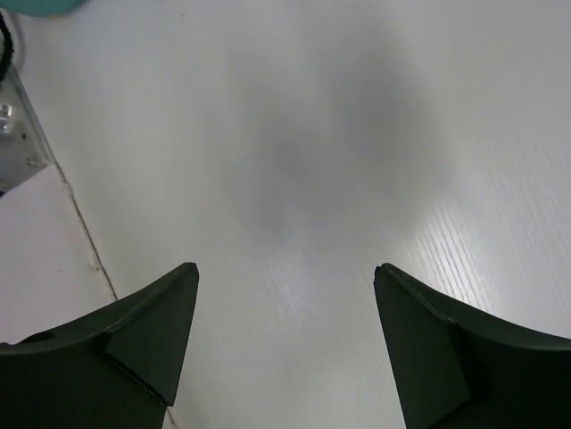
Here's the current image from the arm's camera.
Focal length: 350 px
Compute the depth of the spot at (74, 236) in camera coordinates. Roughly is fine. 387 mm
Need depth of the spot at (105, 220) from the camera. Roughly is fine. 376 mm
Which is nearest the camera out of the spot at (359, 378) and the spot at (435, 147)? the spot at (435, 147)
Between the spot at (318, 145) and the spot at (148, 147), which is at greater depth? the spot at (148, 147)
The spot at (359, 378) from the spot at (148, 147), distance? Roughly is fine. 299 mm
distance from camera to the spot at (535, 57)? Roughly is fine. 246 mm
Work out how far the spot at (435, 147) is from the spot at (105, 220). Roughly is fine. 335 mm
